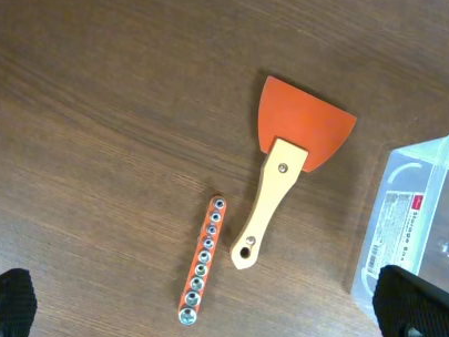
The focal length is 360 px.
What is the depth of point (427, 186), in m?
0.279
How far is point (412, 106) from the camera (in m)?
0.376
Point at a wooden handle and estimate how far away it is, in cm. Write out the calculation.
Pixel: (286, 159)
Edge pixels: (234, 263), (293, 145)
Span in pixels = sqrt((293 - 234)**2 + (263 - 145)**2) = 132 px
True span ~ 12.6 cm
Distance from the camera = focal length * true span / span in pixels = 360 * 12.6 / 132 = 34.4 cm
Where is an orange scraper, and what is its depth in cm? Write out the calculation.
Pixel: (306, 126)
Edge pixels: (233, 261), (313, 96)
Span in pixels = sqrt((313 - 233)**2 + (261 - 96)**2) = 183 px
True span ~ 17.7 cm
Distance from the camera = focal length * true span / span in pixels = 360 * 17.7 / 183 = 34.8 cm
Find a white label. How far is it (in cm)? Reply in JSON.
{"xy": [397, 224], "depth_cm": 30.8}
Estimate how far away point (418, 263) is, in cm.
26.1
